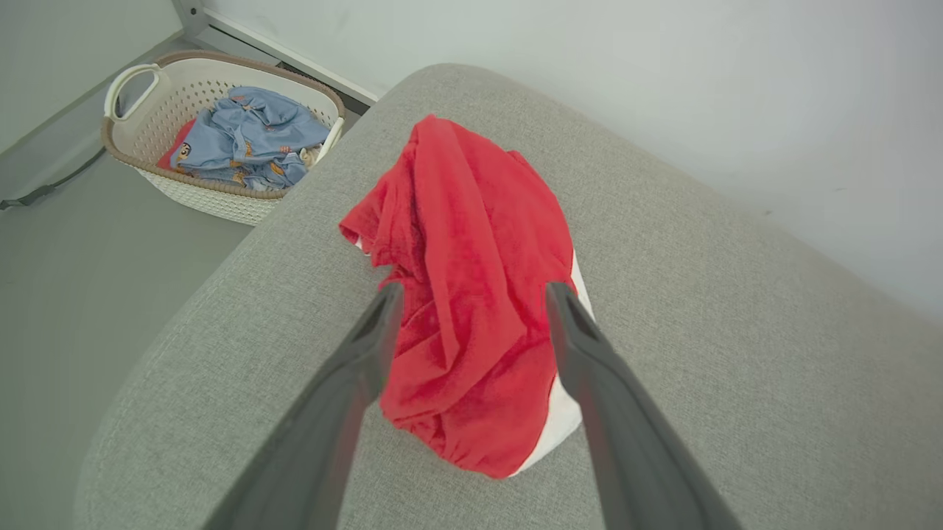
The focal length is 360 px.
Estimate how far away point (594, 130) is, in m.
0.370
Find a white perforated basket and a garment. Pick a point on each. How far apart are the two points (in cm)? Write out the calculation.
White perforated basket: pixel (218, 203), depth ~ 50.1 cm
Garment: pixel (471, 294), depth ~ 19.5 cm
Difference across the image ~ 36.7 cm
Depth difference = 50.1 - 19.5 = 30.6 cm
Distance = sqrt(difference across the image**2 + depth difference**2) = sqrt(36.7**2 + 30.6**2) = 47.8 cm
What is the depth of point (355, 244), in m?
0.245
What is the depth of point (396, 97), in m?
0.352
